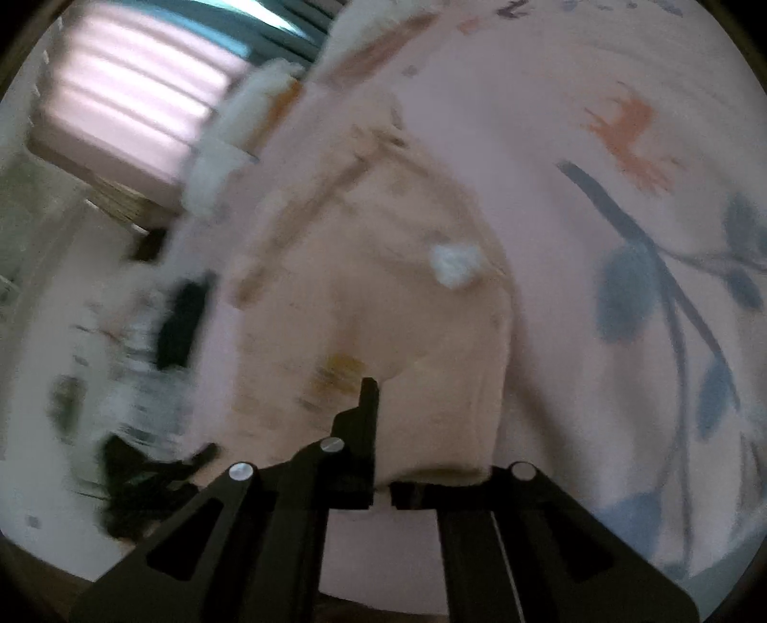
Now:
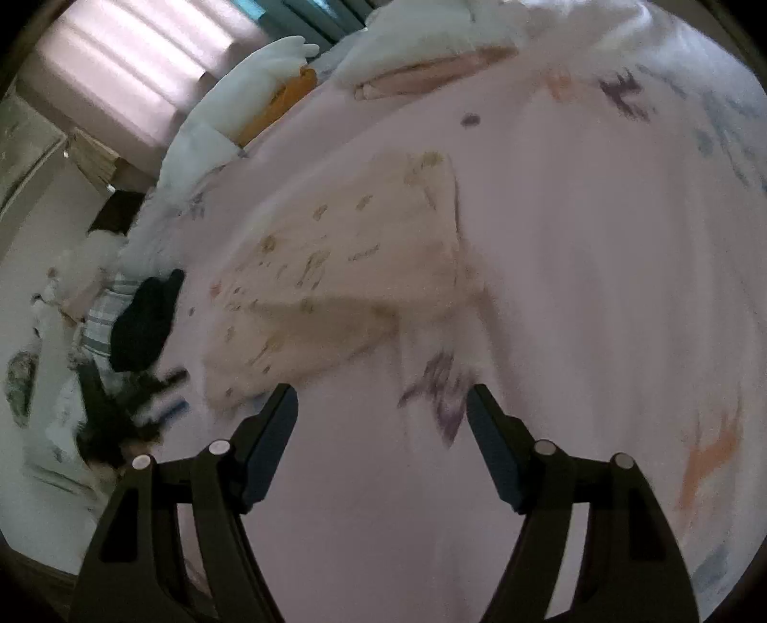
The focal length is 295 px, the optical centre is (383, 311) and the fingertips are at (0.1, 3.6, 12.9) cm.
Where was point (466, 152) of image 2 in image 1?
[410, 96]
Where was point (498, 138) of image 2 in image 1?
[429, 78]
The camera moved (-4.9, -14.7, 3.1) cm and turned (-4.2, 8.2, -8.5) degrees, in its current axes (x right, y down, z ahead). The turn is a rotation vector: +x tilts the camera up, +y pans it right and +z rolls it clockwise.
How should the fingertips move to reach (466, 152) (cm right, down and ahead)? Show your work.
In image 1: (410, 96)
Lens distortion: too large to triangulate
Estimated depth: about 25.1 cm
Right of the camera: about 8.2 cm
Down from the camera: about -15.6 cm
From the fingertips = (right, down, depth) - fingertips = (8.2, -15.6, 25.1) - (0.1, 3.6, 12.9) = (8.1, -19.2, 12.2) cm
Between the fingers? no
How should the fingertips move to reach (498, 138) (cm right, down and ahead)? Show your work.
In image 1: (429, 78)
Lens distortion: too large to triangulate
Estimated depth: about 23.6 cm
Right of the camera: about 11.2 cm
Down from the camera: about -16.9 cm
From the fingertips = (right, down, depth) - fingertips = (11.2, -16.9, 23.6) - (0.1, 3.6, 12.9) = (11.1, -20.5, 10.7) cm
Between the fingers? no
